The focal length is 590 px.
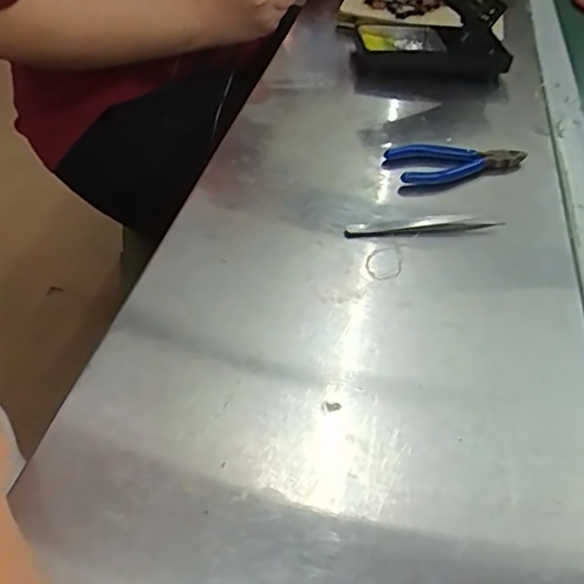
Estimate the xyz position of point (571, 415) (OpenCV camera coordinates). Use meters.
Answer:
(0.158, 0.070, 0.333)

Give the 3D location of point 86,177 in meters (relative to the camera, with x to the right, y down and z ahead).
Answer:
(-0.286, -0.160, 0.820)

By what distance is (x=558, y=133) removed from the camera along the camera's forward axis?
56.4cm

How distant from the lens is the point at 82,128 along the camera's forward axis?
2.471 ft

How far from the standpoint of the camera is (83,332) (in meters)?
1.317

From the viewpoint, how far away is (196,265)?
0.411m

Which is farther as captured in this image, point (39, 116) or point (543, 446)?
point (39, 116)

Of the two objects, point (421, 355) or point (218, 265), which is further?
point (218, 265)

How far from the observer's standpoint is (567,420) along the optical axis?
13.09 inches

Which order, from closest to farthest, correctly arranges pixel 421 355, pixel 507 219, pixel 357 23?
pixel 421 355 → pixel 507 219 → pixel 357 23

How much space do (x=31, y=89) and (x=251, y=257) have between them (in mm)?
504

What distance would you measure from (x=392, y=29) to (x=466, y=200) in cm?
28.0

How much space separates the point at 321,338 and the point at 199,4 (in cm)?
46.9

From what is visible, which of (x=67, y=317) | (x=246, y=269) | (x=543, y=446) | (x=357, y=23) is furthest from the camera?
(x=67, y=317)

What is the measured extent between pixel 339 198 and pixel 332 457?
0.233m

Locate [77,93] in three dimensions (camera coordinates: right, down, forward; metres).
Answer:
(-0.263, -0.243, 0.723)

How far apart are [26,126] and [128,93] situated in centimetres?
19.7

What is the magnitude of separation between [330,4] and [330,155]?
1.095 ft

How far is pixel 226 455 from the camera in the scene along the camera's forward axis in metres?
0.310

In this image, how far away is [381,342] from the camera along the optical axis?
375mm

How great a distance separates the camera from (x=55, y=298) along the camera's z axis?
1.309 meters

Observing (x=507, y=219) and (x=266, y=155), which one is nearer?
(x=507, y=219)

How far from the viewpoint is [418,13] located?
71.4cm
